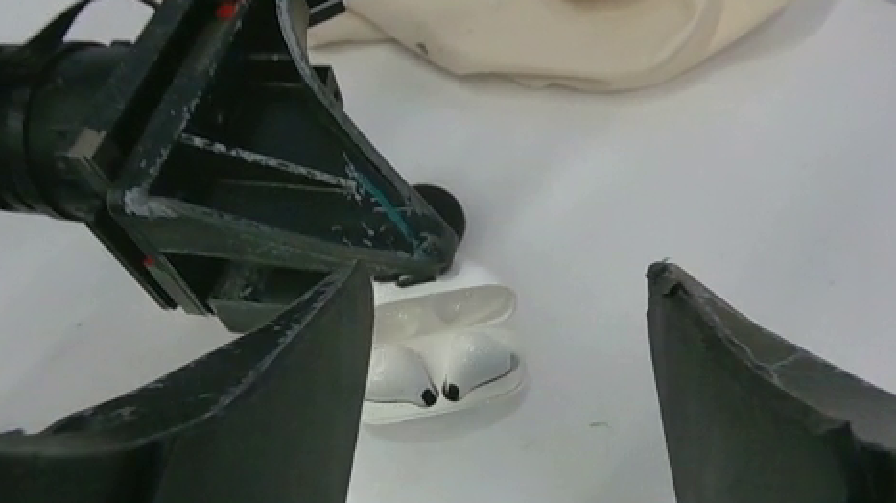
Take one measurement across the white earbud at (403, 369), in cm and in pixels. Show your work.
Physical size ~ 1.3 cm
Edges: (400, 402), (405, 349)
Apparent size = sqrt((405 - 400)**2 + (402 - 349)**2) = 53 px
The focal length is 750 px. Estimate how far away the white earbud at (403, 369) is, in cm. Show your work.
Depth = focal length * physical size / apparent size = 750 * 1.3 / 53 = 18.4 cm
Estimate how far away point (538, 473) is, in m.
0.356
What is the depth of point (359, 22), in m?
0.504
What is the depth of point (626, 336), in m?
0.397
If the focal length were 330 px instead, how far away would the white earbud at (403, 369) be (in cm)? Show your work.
Depth = focal length * physical size / apparent size = 330 * 1.3 / 53 = 8.1 cm
